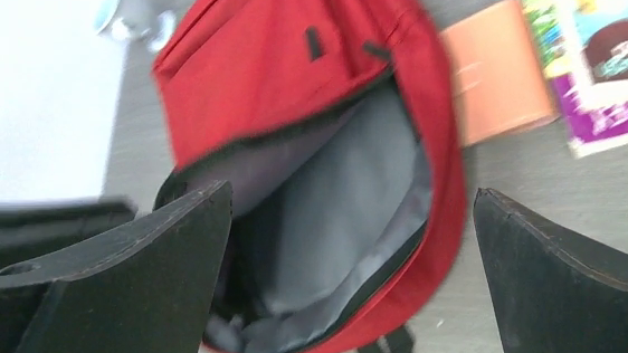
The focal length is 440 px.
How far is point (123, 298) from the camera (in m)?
0.08
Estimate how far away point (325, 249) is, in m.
0.40
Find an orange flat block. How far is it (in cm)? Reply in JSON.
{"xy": [497, 72], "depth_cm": 33.6}
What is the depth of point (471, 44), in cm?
35.5
